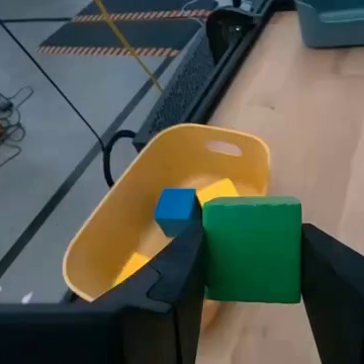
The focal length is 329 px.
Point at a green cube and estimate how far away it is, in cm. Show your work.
Position in the image: (252, 251)
Endpoints: (252, 197), (252, 301)
Span in the image = 301 - 197 = 104 px
True span ~ 3.0 cm
Distance from the camera = focal length * true span / span in the image = 329 * 3.0 / 104 = 9.5 cm
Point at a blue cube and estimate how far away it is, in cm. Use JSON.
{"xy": [175, 206], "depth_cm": 25.5}
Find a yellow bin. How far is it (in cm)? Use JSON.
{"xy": [131, 227], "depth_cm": 26.2}
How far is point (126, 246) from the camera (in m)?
0.260
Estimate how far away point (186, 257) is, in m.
0.079
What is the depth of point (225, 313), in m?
0.229
